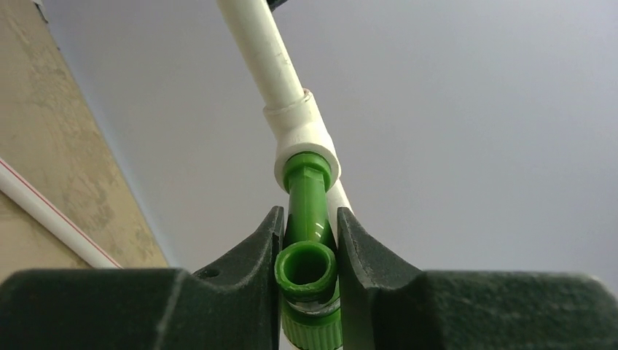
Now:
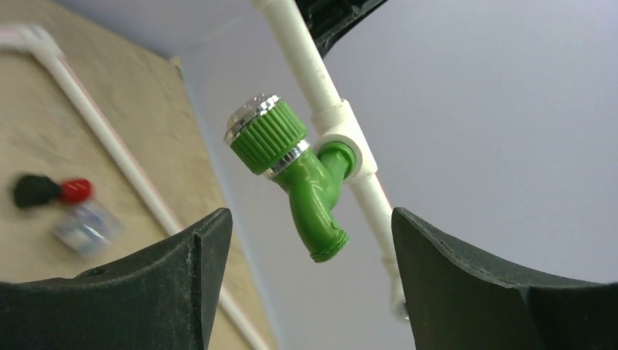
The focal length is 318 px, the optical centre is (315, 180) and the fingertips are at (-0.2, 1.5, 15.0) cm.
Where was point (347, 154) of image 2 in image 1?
[323, 171]
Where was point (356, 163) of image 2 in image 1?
[331, 174]
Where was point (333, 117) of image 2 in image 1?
[298, 115]
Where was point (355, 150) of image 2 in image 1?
[329, 160]
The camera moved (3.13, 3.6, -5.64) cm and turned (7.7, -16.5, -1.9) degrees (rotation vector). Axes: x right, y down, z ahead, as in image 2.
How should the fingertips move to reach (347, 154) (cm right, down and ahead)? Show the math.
In image 1: (323, 171)
Lens distortion: small
Without the rotation = (323, 171) rotated by (-7.7, 16.5, 1.9) degrees = (418, 217)
Disparity in x = 418 - 347 = 71 px
Pixels from centre = 418 - 315 = 103 px
Depth = (focal length * move right - pixels from centre * move ahead) / disparity = (318 * 3.13 - 103 * (-5.64)) / 71 = (995.34 - (-580.92)) / 71 = 1576.26 / 71 = 22.2 cm
Right of the camera = (x - centre x) * depth / focal length = (347 - 315) * 22.2 / 318 = 2.2 cm
Down from the camera = (y - centre y) * depth / focal length = (154 - 180) * 22.2 / 318 = -1.8 cm
Offset = (right, down, depth) - fingertips = (2.2, -1.8, 22.2) - (-0.2, 1.5, 15.0) = (2.4, -3.3, 7.2) cm
Between the fingers? no
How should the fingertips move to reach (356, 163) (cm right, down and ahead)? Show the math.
In image 1: (331, 174)
Lens distortion: small
Without the rotation = (331, 174) rotated by (-7.7, 16.5, 1.9) degrees = (427, 220)
Disparity in x = 427 - 356 = 71 px
Pixels from centre = 427 - 315 = 112 px
Depth = (focal length * move right - pixels from centre * move ahead) / disparity = (318 * 3.13 - 112 * (-5.64)) / 71 = (995.34 - (-631.68)) / 71 = 1627.02 / 71 = 22.9 cm
Right of the camera = (x - centre x) * depth / focal length = (356 - 315) * 22.9 / 318 = 3.0 cm
Down from the camera = (y - centre y) * depth / focal length = (163 - 180) * 22.9 / 318 = -1.2 cm
Offset = (right, down, depth) - fingertips = (3.0, -1.2, 22.9) - (-0.2, 1.5, 15.0) = (3.2, -2.7, 7.9) cm
Between the fingers? no
